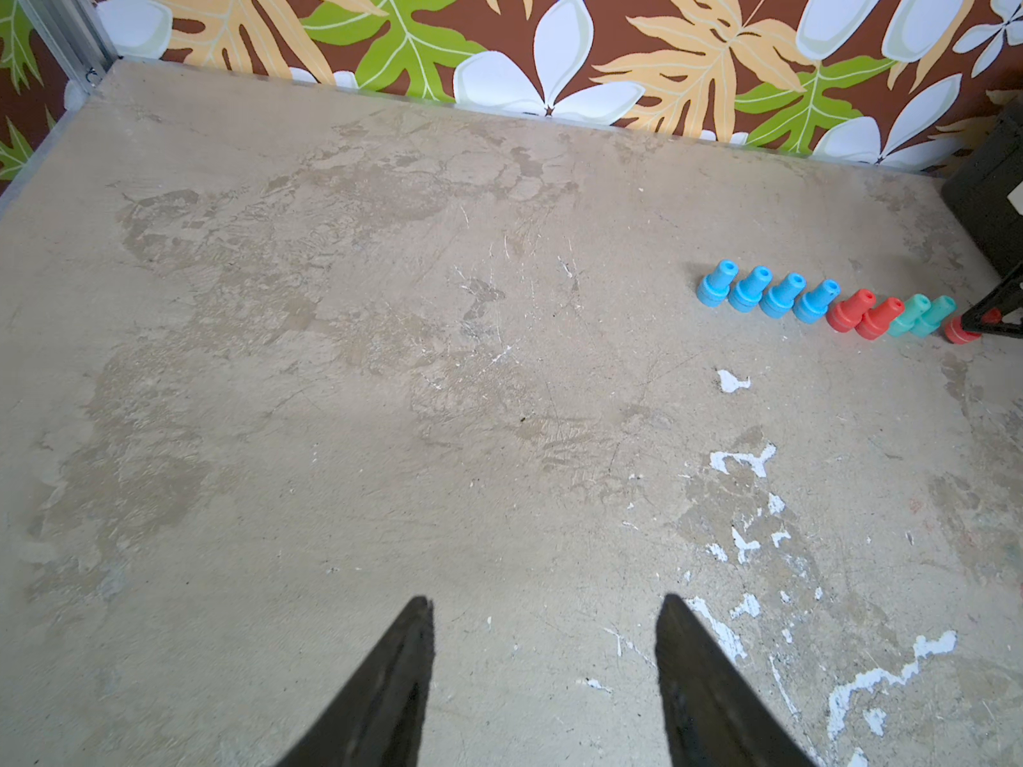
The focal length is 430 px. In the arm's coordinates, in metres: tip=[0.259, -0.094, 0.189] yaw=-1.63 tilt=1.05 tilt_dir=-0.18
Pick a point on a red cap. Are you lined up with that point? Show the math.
Red cap: at (846, 312)
Going straight down, the gripper lands at: (488, 649)
Error right in the image ~ 0.319 m
Error up in the image ~ 0.259 m
Image right, in the arm's axes = (cos(yaw), sin(yaw)) = (cos(-1.63), sin(-1.63)) = (-0.059, -0.998)
Image up, in the arm's axes = (-sin(yaw), cos(yaw)) = (0.998, -0.059)
Move = error right * image right + error up * image up = 0.319 * (-0.059, -0.998) + 0.259 * (0.998, -0.059) = (0.240, -0.334) m
Goal = tip + move = (0.259, -0.094) + (0.240, -0.334) = (0.499, -0.428) m
Distance to move = sqrt(0.240**2 + (-0.334)**2) = 0.411 m
Lined up (within 0.02 m)? 0.411 >= 0.02, so no
